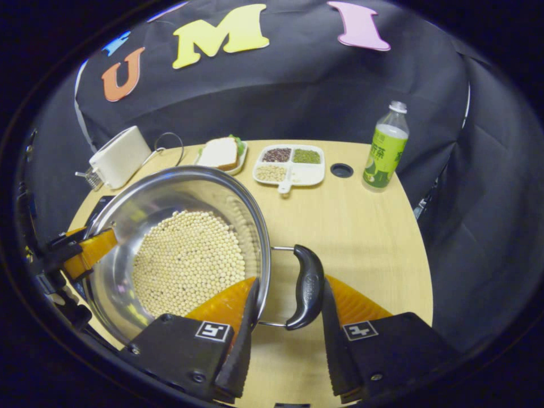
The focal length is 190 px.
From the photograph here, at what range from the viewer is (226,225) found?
0.745 feet

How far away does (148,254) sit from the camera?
0.212m

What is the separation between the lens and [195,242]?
0.222 meters

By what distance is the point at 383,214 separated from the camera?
30.1 centimetres

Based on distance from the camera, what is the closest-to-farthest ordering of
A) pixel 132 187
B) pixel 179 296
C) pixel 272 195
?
pixel 179 296 → pixel 132 187 → pixel 272 195

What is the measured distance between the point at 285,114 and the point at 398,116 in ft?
1.399

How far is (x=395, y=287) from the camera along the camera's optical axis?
204 millimetres

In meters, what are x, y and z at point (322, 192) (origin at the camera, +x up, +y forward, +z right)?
(0.027, 0.362, 0.102)

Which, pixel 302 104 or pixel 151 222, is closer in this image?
pixel 151 222

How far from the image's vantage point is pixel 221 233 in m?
0.223

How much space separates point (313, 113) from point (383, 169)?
38.0 cm

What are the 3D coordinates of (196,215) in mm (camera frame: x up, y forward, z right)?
(-18, 243, -106)

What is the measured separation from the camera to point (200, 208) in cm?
24.4

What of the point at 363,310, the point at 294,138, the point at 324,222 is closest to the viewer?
the point at 363,310

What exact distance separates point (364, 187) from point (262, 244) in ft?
1.010

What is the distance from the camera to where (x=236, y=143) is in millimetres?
483

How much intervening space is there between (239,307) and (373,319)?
7.6 cm

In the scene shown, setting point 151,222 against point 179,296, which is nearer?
point 179,296

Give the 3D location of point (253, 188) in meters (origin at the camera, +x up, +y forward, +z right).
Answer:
(0.037, 0.400, -0.041)

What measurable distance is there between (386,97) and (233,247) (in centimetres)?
65.7

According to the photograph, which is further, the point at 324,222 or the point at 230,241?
the point at 324,222

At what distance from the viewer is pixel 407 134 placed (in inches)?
8.90

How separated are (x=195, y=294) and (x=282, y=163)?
13.73 inches
